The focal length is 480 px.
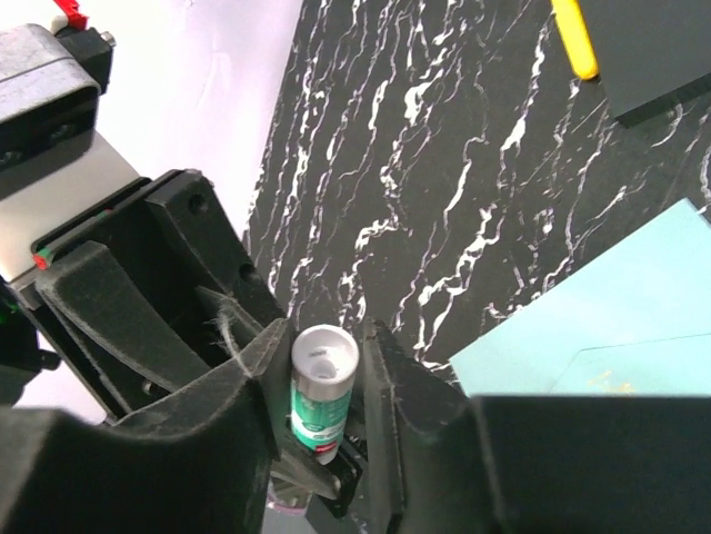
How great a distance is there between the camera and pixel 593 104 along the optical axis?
1.165 ft

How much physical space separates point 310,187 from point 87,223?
1.486 ft

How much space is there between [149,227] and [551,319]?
0.300m

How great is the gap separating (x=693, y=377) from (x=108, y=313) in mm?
328

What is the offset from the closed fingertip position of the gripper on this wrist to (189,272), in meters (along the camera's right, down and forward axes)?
(-0.055, -0.017, 0.037)

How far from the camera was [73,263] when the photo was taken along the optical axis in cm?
14.7

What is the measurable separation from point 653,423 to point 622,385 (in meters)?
0.344

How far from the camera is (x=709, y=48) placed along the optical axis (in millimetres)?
284

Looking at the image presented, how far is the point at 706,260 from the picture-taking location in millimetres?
297

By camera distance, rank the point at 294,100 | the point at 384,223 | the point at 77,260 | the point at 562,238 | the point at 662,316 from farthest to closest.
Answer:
the point at 294,100 → the point at 384,223 → the point at 562,238 → the point at 662,316 → the point at 77,260

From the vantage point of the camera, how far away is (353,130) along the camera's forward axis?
55.0 centimetres

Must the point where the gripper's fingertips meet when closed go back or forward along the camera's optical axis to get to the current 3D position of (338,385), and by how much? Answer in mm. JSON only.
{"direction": "back", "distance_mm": 18}

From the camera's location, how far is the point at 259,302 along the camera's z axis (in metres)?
0.188

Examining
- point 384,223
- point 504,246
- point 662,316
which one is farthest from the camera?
point 384,223

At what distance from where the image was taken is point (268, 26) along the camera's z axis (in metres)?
0.670

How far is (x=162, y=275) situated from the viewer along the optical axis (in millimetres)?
182

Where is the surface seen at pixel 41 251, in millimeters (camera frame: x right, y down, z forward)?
(-100, -5, 151)

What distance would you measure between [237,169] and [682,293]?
1.927 ft

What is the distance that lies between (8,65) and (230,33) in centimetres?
58.7

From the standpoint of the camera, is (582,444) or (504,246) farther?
(504,246)

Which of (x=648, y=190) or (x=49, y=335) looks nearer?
(x=49, y=335)

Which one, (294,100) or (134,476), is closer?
(134,476)

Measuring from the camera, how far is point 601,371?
0.337m

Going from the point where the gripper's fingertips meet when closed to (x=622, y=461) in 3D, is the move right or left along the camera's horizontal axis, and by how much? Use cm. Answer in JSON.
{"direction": "right", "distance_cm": 2.7}

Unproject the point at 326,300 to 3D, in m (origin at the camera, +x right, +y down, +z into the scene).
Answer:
(-0.035, 0.040, 0.568)

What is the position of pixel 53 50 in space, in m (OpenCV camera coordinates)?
(-0.083, -0.060, 0.131)

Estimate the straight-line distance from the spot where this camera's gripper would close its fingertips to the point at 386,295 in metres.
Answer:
0.351
